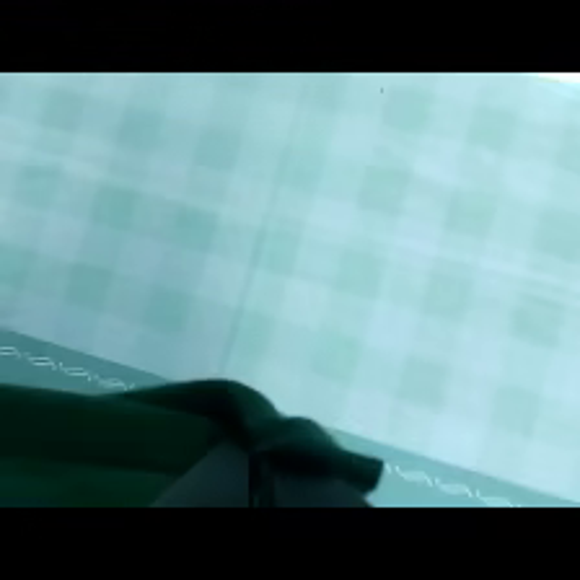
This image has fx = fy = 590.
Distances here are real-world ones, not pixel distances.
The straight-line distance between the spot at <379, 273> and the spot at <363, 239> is 3 cm.
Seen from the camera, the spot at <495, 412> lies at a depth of 51 cm.
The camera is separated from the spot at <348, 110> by 54 cm.
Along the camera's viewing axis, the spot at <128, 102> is 57 cm out.
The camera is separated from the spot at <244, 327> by 54 cm.
